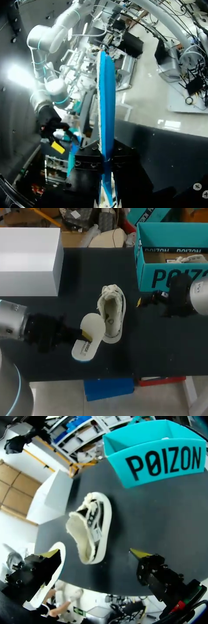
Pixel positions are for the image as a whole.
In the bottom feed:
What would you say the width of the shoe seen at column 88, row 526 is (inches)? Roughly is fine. Somewhere near 6 inches.
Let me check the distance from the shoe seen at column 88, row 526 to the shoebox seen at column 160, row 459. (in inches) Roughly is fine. That's roughly 12 inches.
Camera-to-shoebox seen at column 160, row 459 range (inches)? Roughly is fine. Close to 7 inches.
